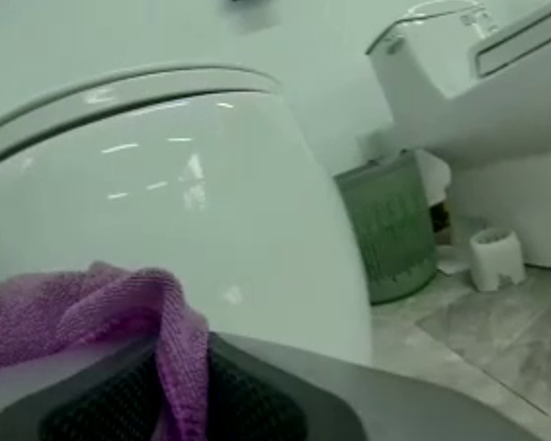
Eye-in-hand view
| far object the spot at pixel column 352, row 164 vs the spot at pixel column 430, row 358 | The spot at pixel column 352, row 164. |
| the spot at pixel column 30, row 10 minus the spot at pixel column 202, row 155 depth | 24.1 in. |
| farther item, the spot at pixel column 67, row 157 vs the spot at pixel column 428, row 73 | The spot at pixel column 428, row 73. |
| lens-to-spot at pixel column 34, row 186 distance | 4.2 in. |
